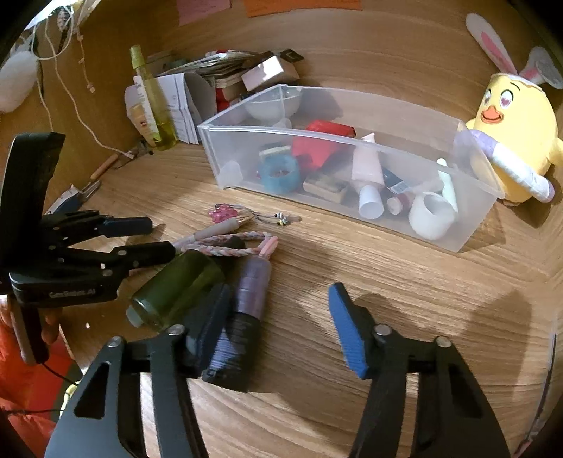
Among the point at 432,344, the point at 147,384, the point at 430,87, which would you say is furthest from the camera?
the point at 430,87

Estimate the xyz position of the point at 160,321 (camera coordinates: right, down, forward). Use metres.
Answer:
(-0.067, 0.050, 0.105)

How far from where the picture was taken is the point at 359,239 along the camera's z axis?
0.557 ft

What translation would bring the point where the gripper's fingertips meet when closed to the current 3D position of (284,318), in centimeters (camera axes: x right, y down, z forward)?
(0.4, 1.9, 0.7)

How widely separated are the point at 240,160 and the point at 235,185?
0.041 metres

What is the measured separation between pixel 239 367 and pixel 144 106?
1.342 feet

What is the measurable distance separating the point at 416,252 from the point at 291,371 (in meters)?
0.132

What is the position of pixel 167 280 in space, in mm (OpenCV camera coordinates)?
(-67, 28, 118)

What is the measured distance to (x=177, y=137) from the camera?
356mm

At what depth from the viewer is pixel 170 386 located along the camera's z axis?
0.045 metres

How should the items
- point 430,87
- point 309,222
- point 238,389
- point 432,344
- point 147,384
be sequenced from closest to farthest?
point 432,344, point 238,389, point 147,384, point 309,222, point 430,87

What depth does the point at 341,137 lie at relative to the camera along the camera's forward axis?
131 mm

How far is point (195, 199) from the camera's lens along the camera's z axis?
232 mm

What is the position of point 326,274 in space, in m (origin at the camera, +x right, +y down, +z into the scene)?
(0.036, 0.029, 0.153)

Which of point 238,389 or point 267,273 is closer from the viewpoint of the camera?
point 238,389

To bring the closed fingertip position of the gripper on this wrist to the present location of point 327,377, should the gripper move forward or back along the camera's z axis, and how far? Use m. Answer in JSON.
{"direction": "back", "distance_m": 0.023}

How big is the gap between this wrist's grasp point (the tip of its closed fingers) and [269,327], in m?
0.025

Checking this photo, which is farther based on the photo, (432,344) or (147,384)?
(147,384)

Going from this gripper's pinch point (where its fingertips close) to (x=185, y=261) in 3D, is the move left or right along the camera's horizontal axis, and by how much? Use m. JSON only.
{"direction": "left", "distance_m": 0.060}

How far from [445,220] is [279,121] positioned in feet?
0.833

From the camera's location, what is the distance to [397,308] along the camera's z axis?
0.127 meters

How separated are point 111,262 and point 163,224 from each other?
10.0cm

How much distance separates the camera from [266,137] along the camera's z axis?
15.8 centimetres

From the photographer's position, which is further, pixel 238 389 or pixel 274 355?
pixel 274 355

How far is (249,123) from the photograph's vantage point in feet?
0.761

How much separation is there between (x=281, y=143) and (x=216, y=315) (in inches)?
5.07

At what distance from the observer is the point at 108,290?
0.110m
